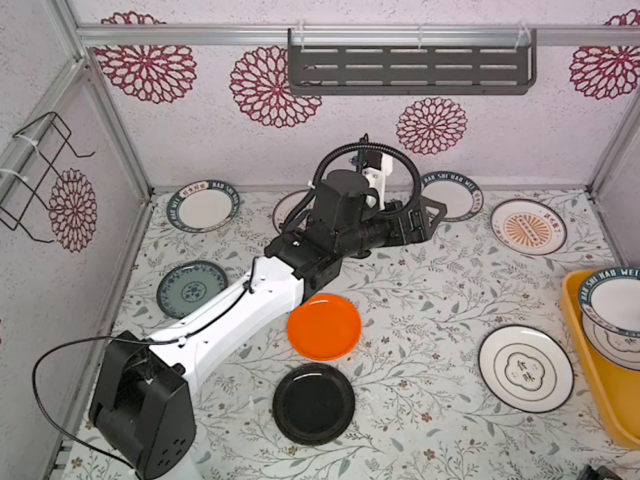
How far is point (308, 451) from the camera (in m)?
0.83
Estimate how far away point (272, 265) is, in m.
0.57
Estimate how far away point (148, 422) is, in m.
0.44
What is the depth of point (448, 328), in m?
0.99
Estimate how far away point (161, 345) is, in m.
0.47
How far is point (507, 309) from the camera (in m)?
1.02
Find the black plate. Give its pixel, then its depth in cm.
(314, 404), 87.6 cm
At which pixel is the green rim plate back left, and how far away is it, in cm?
(196, 207), 120.6 cm
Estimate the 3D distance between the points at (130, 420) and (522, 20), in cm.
95.3
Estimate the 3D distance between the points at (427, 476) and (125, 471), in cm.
51.4
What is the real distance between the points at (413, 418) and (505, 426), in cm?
16.5
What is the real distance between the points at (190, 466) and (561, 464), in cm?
61.8
